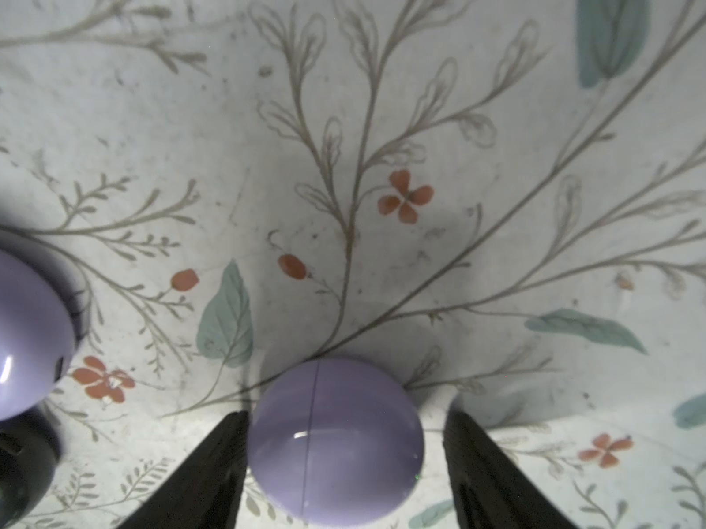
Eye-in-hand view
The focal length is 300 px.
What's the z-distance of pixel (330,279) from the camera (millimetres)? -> 80
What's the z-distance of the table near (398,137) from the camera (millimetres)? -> 66
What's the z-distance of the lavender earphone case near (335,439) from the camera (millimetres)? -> 73
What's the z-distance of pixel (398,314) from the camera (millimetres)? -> 83
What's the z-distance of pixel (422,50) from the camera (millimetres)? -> 60
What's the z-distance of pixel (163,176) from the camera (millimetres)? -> 72
